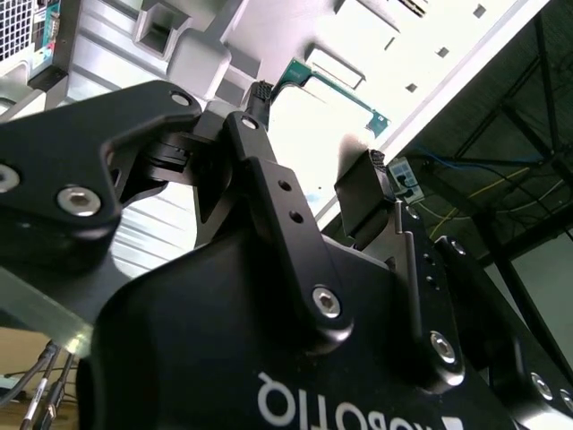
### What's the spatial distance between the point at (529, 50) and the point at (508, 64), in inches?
Approx. 2.5in.

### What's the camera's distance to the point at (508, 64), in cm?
Approx. 112.1cm.

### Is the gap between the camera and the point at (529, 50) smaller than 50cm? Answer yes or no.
No.

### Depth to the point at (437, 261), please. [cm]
Approx. 10.4cm.

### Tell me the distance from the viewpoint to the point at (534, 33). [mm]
Approx. 1051mm.

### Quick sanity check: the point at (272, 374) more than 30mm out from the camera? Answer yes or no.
Yes.

